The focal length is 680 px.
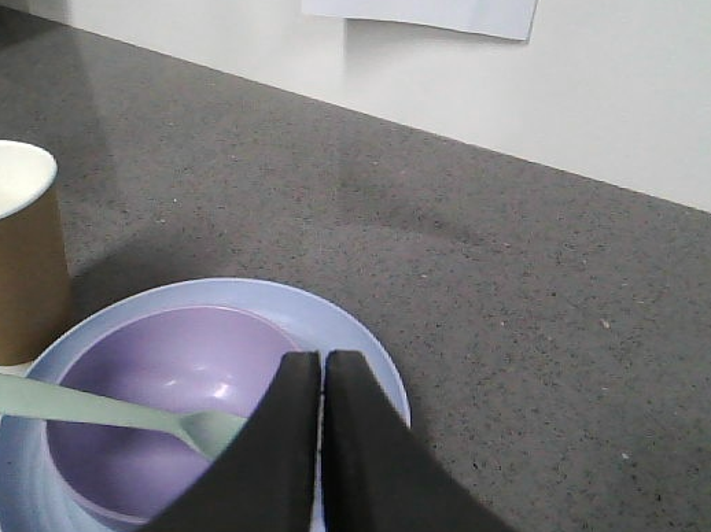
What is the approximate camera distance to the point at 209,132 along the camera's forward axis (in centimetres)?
69.6

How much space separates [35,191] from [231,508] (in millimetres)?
342

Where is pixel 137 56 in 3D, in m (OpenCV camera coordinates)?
(-0.276, -0.266, 0.842)

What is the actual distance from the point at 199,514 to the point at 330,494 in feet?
0.096

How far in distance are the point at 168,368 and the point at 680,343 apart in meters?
0.343

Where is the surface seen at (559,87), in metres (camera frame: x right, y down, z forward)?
(0.182, -0.161, 0.614)

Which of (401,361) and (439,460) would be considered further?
(401,361)

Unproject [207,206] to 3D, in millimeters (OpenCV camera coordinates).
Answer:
(-130, -52, 592)

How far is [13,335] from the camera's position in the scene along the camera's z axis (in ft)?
1.321

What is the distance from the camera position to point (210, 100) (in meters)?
0.752

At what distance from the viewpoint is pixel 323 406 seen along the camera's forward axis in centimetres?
10.1

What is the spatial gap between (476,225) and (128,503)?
1.159ft

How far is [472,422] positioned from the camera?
0.423 meters

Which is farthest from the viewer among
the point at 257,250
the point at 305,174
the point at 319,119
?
the point at 319,119

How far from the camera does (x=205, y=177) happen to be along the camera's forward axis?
62.8 cm

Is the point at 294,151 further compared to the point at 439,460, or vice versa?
the point at 294,151

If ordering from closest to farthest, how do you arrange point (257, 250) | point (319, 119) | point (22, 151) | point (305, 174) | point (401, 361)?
1. point (22, 151)
2. point (401, 361)
3. point (257, 250)
4. point (305, 174)
5. point (319, 119)

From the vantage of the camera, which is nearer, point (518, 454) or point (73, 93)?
point (518, 454)

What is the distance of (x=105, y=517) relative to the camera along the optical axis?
0.300m

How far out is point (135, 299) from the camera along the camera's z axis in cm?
44.7

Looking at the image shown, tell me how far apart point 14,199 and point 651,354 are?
16.72 inches

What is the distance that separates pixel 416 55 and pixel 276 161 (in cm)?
17.4

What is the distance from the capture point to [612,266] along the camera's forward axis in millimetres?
546
